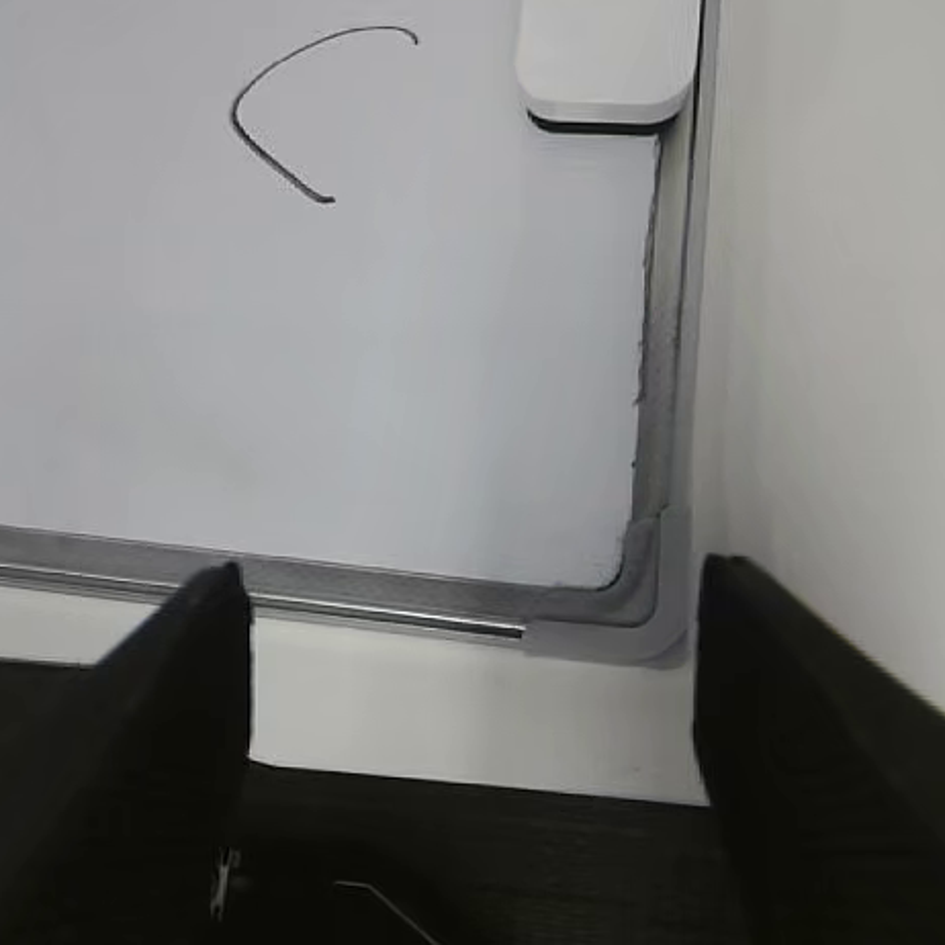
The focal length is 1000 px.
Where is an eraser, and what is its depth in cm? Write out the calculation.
Location: (606, 41)
Edge pixels: (516, 41), (696, 45)
Apparent size = sqrt((696 - 516)^2 + (45 - 41)^2) = 180 px
Real size: about 6.6 cm
Depth = focal length * real size / apparent size = 1000 * 6.6 / 180 = 36.7 cm
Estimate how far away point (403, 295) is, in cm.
34.9
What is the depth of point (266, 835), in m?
0.978
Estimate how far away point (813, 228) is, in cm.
35.1
